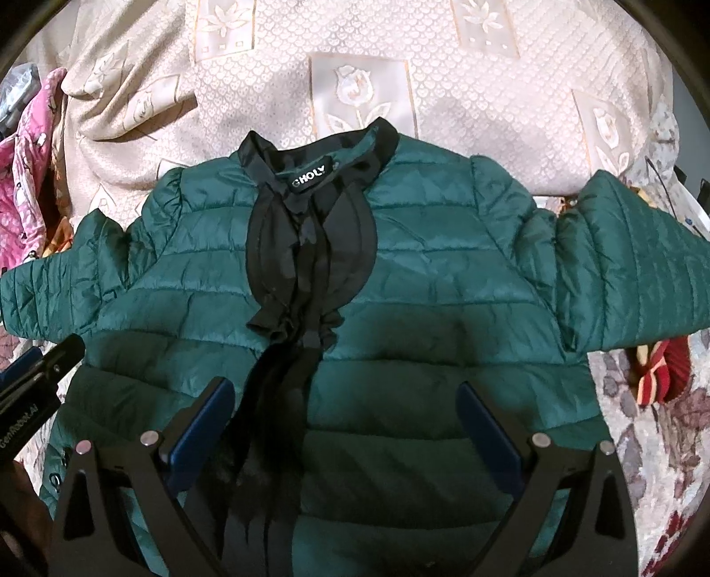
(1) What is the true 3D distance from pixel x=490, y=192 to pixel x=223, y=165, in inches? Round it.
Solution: Just about 11 in.
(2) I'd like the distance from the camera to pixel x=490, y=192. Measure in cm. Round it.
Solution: About 22 cm from the camera.
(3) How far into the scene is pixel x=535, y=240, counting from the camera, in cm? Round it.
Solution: 18 cm from the camera.
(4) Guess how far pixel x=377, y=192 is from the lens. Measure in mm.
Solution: Pixel x=377, y=192 sits about 246 mm away.
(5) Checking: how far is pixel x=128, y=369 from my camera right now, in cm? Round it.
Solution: That's 17 cm.
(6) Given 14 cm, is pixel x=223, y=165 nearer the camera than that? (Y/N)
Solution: N
